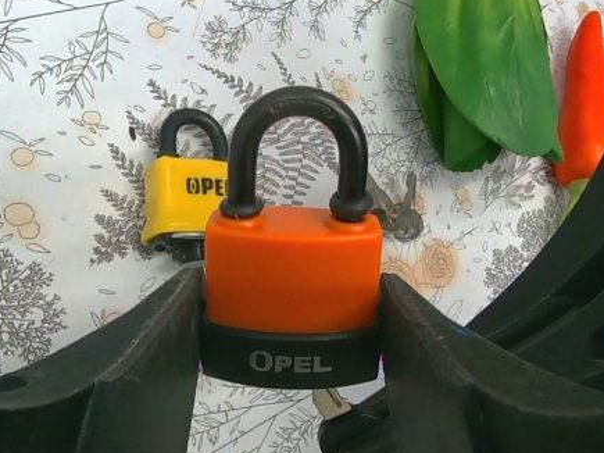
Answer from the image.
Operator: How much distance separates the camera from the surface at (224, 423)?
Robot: 25.1 cm
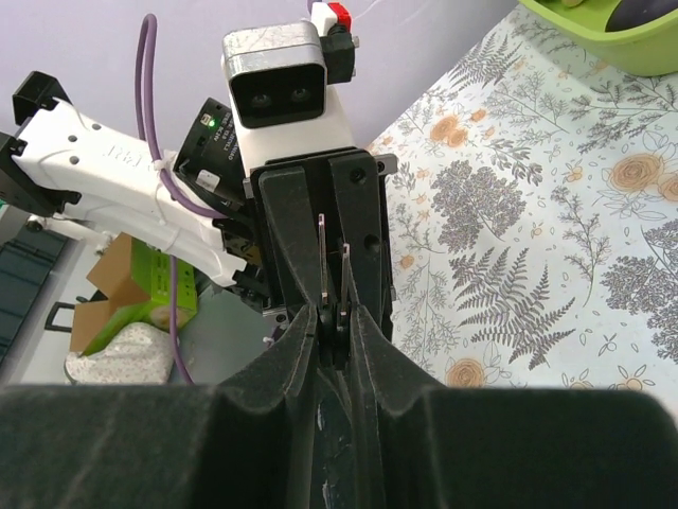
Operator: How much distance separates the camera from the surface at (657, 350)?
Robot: 29.0 cm
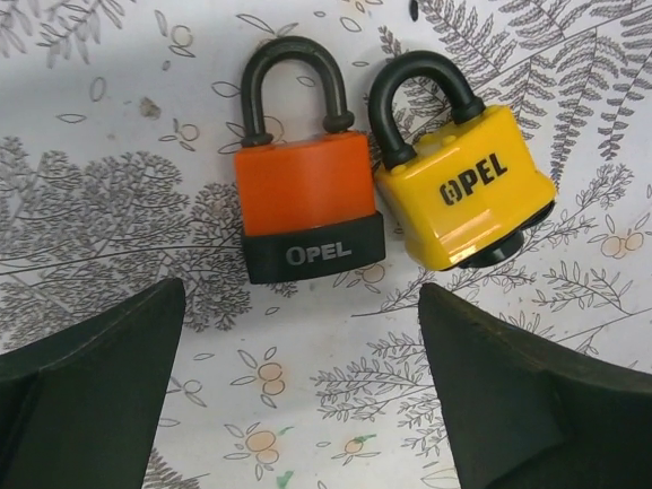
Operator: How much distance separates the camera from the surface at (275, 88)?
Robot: 14.0 cm
